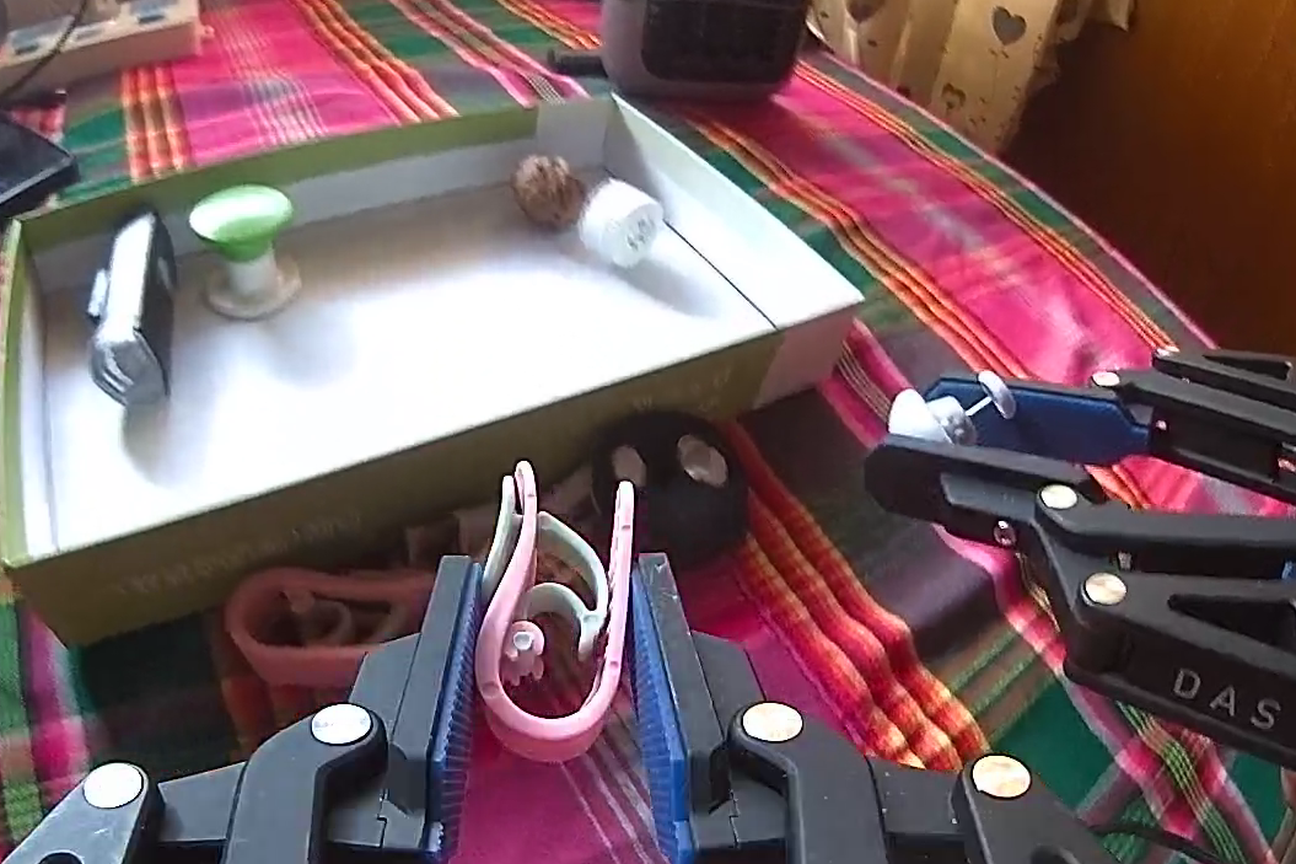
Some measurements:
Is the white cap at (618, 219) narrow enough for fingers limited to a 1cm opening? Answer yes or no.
no
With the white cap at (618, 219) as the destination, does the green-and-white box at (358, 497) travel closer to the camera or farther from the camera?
farther
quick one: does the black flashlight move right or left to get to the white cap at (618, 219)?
right
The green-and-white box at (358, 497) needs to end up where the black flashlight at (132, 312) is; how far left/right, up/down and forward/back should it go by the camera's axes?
left 7.6cm, up 4.5cm, forward 2.9cm
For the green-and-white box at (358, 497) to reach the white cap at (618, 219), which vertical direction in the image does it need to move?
up
